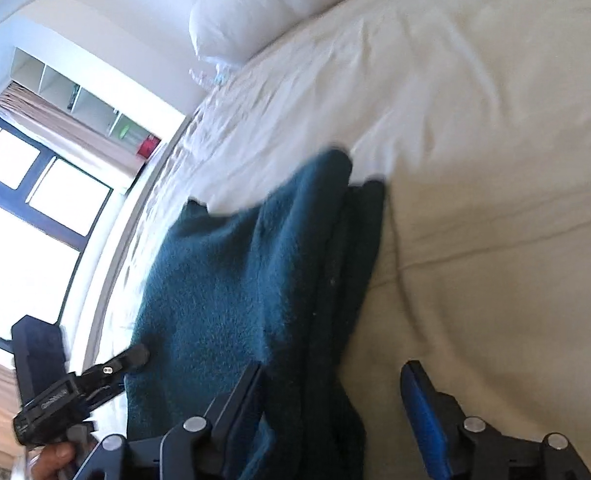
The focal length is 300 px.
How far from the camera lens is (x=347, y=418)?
124 mm

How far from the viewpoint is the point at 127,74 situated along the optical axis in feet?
5.051

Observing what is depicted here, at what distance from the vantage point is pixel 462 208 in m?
0.146

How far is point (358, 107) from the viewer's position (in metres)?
0.283

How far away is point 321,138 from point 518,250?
8.73 inches

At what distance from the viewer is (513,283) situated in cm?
10.8

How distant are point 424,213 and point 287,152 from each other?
7.93 inches

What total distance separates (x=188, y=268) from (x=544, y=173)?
0.877 feet

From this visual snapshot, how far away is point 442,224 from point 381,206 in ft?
0.144

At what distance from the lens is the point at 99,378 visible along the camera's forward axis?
22.2 cm

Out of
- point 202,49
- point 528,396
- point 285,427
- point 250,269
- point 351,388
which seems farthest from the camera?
point 202,49

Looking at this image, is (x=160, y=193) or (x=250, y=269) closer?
(x=250, y=269)

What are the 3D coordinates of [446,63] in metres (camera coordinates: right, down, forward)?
(0.136, -0.179, 0.230)

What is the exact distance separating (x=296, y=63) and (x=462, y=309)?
59.9cm

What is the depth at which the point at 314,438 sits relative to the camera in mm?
113

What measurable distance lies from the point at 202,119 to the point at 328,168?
86.7 centimetres

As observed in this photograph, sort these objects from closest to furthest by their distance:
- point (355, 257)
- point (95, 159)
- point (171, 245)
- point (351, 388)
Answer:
point (351, 388)
point (355, 257)
point (171, 245)
point (95, 159)

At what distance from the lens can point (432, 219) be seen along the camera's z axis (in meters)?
0.157

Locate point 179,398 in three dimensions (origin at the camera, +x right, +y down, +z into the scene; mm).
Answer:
(-89, 112, 188)

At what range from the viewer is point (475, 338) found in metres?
0.109

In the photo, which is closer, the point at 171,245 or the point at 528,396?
the point at 528,396

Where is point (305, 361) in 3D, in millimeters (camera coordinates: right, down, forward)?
(4, 57, 135)

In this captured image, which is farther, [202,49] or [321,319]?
[202,49]
